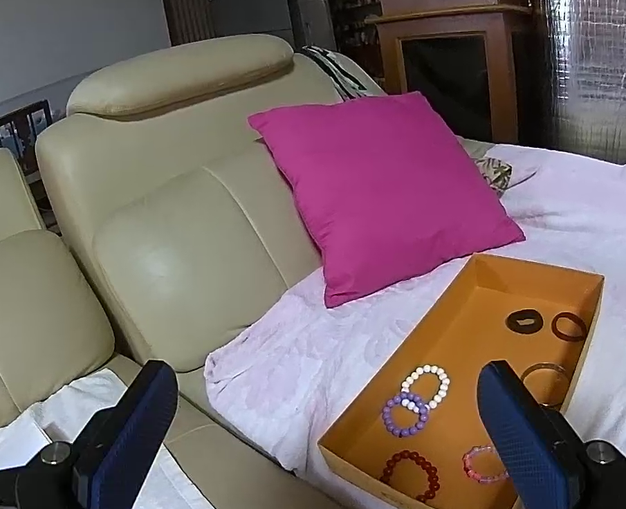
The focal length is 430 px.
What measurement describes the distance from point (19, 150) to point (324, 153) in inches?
84.89

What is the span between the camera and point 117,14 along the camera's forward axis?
344.7 centimetres

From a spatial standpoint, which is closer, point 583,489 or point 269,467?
point 583,489

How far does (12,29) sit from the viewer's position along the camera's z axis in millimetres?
2747

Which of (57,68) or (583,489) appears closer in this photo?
(583,489)

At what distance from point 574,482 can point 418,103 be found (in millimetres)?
852

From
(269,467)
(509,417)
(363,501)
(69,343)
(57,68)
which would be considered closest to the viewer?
(509,417)

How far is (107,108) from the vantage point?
68.1cm

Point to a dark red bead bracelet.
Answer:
(411,475)

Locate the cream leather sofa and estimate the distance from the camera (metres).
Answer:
[0,323], 0.540 metres

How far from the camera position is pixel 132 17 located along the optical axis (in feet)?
11.706

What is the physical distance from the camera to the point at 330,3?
194.11 inches

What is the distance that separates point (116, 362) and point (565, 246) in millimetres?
842

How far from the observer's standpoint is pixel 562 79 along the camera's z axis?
1052 millimetres

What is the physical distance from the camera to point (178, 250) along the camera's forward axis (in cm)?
64.8

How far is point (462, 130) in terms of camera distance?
1.172 metres

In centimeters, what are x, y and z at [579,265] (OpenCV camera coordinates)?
(44.3, 2.0, 61.0)

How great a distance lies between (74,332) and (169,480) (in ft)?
1.159

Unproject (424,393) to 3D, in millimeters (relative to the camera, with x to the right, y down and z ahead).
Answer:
(129, 162, 467)
